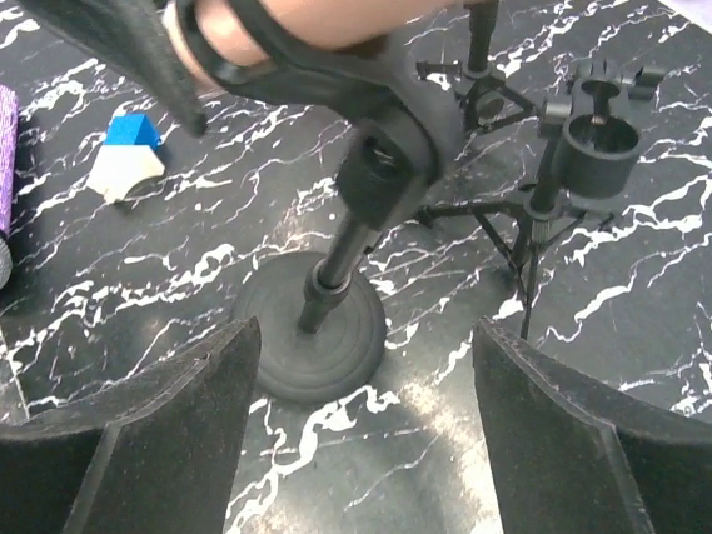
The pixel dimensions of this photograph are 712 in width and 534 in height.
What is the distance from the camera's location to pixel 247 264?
421mm

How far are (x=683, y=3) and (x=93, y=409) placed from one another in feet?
2.014

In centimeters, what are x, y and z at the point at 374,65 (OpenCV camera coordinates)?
(0.4, -4.8, 11.5)

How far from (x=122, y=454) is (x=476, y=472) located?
0.307m

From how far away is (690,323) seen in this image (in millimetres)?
353

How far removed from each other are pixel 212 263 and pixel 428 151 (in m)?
0.334

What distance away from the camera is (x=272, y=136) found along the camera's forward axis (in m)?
0.478

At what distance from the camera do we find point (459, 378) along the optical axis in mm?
358

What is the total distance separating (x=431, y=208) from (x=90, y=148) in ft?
1.161

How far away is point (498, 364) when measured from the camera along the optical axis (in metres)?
0.117

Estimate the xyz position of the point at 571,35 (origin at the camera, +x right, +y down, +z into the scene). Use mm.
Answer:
(219, -236, 488)

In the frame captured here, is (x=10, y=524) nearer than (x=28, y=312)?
Yes

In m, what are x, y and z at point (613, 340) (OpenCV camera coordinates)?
(0.190, 0.054, 0.355)

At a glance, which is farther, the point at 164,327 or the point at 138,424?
the point at 164,327

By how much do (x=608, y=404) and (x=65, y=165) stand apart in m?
0.547

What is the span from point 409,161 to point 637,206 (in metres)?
0.352

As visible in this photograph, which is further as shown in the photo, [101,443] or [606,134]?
[606,134]

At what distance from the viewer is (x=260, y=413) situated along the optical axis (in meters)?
0.366

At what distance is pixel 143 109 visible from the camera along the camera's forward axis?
0.516m

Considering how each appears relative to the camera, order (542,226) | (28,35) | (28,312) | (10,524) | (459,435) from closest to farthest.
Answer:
(10,524) < (542,226) < (459,435) < (28,312) < (28,35)

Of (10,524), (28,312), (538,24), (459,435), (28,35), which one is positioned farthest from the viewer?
(28,35)

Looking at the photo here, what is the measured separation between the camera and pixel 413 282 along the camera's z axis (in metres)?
0.395

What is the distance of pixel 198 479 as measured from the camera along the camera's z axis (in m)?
0.098
